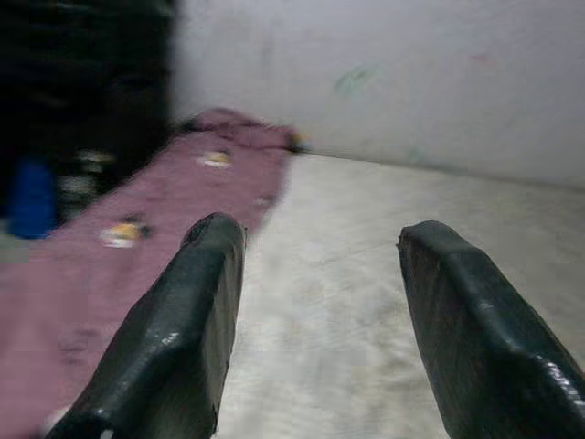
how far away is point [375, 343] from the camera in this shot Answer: 63.3 cm
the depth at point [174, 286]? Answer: 6.5 cm
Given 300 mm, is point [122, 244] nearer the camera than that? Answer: No
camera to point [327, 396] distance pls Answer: 54.1 cm
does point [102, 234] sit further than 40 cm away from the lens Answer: Yes
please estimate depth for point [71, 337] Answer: 55.8 cm
